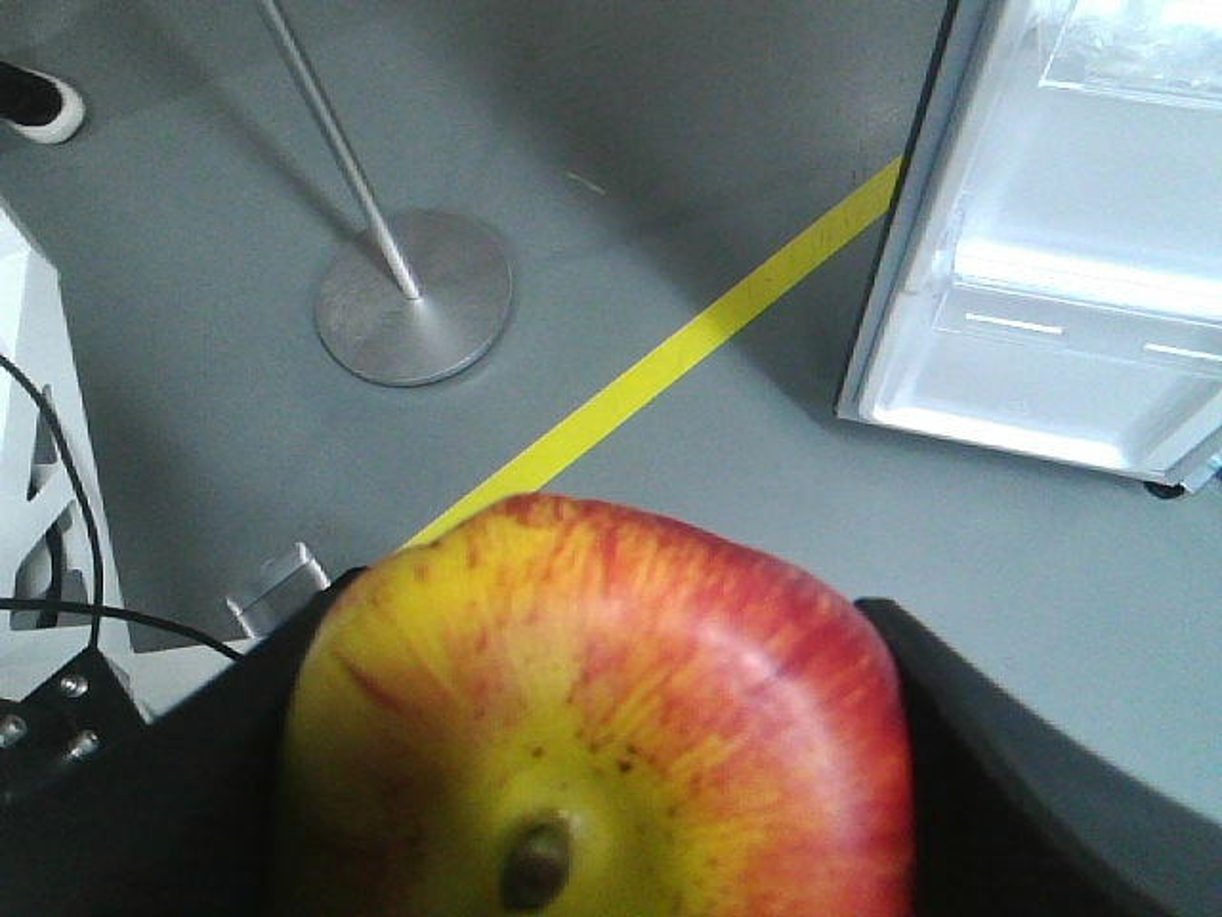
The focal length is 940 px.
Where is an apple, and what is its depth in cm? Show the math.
Location: (587, 707)
Edge pixels: (291, 705), (900, 705)
Span in the image = 900 − 291 = 609 px
Physical span ≈ 6.0 cm
Depth = focal length × physical span ÷ span in the image = 940 × 6.0 ÷ 609 = 9.3 cm
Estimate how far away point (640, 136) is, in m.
1.46
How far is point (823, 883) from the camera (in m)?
0.08
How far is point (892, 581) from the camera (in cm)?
113.0
